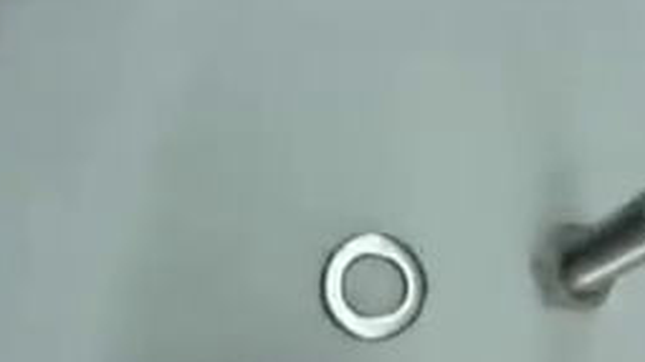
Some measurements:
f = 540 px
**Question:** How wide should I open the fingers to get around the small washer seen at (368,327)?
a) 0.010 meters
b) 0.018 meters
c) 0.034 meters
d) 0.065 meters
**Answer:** c)

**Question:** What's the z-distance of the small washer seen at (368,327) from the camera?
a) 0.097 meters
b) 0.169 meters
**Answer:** b)

